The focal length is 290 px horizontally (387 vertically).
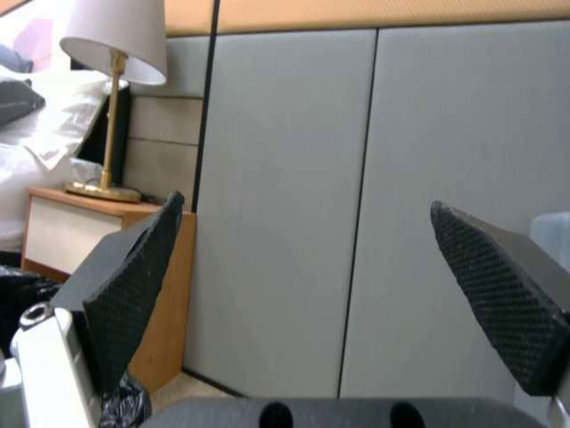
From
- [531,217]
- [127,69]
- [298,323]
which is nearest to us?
[531,217]

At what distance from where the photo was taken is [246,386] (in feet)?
3.042

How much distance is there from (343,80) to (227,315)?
0.663 m

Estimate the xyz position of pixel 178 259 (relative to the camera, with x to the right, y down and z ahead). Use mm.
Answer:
(-350, 110, 944)

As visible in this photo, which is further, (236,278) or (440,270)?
(236,278)

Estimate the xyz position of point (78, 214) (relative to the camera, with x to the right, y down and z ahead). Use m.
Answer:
(-0.564, 0.001, 0.779)

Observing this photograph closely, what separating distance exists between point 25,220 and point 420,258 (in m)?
1.142

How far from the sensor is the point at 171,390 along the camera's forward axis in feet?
2.958

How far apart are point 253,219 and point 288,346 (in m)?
0.314

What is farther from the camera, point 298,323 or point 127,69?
point 127,69

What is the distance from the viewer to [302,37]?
0.888 metres

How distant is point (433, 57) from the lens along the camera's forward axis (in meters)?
0.753

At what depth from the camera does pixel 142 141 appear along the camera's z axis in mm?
1114

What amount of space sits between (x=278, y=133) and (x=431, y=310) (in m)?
0.576

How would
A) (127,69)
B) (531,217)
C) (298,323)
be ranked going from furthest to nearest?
1. (127,69)
2. (298,323)
3. (531,217)

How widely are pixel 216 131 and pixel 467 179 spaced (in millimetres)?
761

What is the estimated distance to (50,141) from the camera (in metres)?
0.943

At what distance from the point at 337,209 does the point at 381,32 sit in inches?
15.30

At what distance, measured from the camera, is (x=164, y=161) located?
1.075 m

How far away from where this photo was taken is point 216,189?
99.0cm

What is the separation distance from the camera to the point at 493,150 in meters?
0.702

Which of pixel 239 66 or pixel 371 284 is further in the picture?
pixel 239 66

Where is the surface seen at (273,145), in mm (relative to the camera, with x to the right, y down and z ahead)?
(-38, -164, 918)
